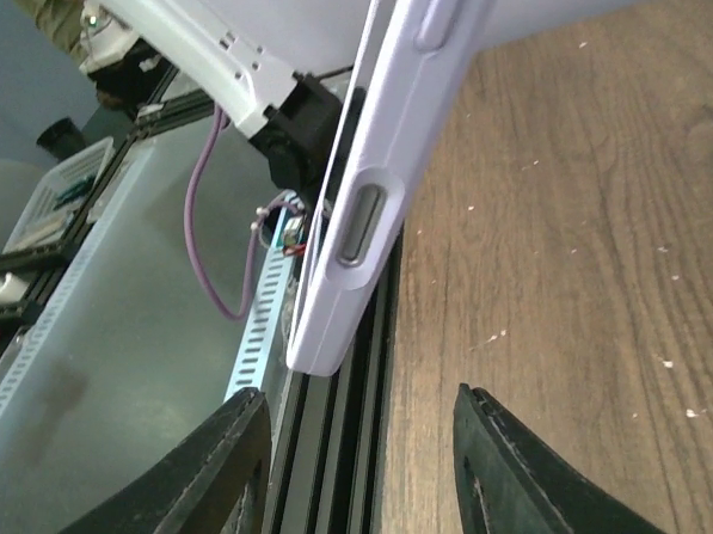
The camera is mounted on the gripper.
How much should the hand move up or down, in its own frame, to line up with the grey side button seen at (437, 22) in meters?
Up by 0.073 m
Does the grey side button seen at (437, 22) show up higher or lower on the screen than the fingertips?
Higher
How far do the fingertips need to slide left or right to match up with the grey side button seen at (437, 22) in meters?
Right by 0.009 m
